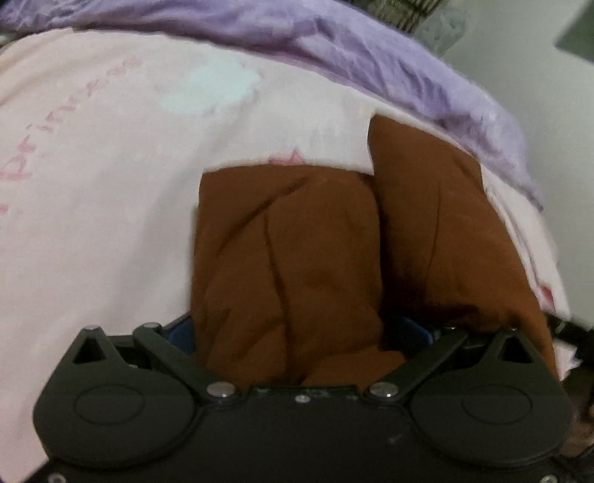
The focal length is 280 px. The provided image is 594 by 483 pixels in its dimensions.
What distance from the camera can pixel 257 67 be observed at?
30.9cm

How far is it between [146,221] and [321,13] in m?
0.58

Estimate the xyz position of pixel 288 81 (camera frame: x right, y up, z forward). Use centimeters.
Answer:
(-2.0, 21.3, 32.0)

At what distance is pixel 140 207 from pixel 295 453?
0.16 m

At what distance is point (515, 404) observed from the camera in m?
0.04

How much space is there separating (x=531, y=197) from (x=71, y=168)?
1065 millimetres

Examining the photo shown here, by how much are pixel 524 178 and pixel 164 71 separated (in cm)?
92.2

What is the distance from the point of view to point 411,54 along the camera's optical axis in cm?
54.1

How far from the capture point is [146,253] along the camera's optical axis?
0.14 meters

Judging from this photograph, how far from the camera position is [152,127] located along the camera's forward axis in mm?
188

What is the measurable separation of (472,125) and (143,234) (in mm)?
662

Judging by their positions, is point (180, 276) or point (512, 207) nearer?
point (180, 276)

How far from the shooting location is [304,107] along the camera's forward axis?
0.984ft

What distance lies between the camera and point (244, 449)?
0.04 metres

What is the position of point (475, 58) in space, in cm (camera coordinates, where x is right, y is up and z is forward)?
(135.4, 146.1, 150.6)

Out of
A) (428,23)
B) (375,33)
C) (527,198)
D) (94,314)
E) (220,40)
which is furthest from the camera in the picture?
(428,23)

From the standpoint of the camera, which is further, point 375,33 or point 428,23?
point 428,23

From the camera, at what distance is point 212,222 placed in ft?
0.44

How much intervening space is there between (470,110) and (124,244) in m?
0.69

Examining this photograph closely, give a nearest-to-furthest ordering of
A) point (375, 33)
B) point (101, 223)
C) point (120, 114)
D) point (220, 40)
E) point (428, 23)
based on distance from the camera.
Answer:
point (101, 223)
point (120, 114)
point (220, 40)
point (375, 33)
point (428, 23)

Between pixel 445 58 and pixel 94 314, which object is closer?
pixel 94 314

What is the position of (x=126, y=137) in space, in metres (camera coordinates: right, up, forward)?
(-0.137, 0.082, 0.171)

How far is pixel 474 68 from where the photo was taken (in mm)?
1528
